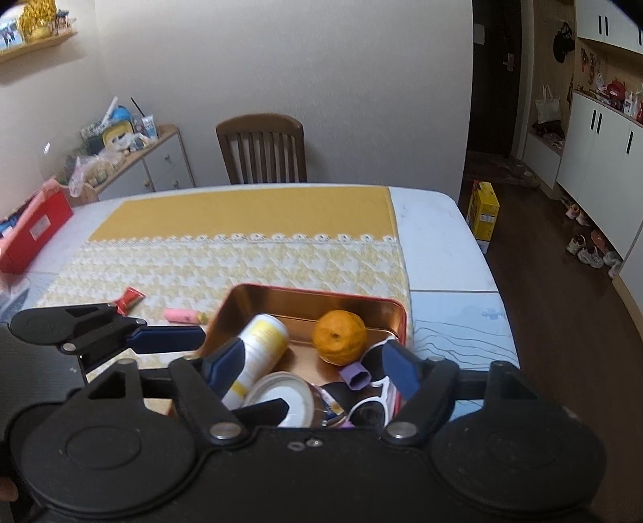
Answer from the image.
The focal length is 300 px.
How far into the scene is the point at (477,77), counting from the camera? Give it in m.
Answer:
I'd say 1.969 m.
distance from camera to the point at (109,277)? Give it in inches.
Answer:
17.8 in or so.
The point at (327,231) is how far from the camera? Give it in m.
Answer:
It's about 0.473 m away.
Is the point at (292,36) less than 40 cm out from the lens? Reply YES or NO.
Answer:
NO
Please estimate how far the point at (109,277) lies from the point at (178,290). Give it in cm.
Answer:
Around 17.8 cm, point to point.
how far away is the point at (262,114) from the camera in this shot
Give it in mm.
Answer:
The point at (262,114) sits about 1049 mm away.
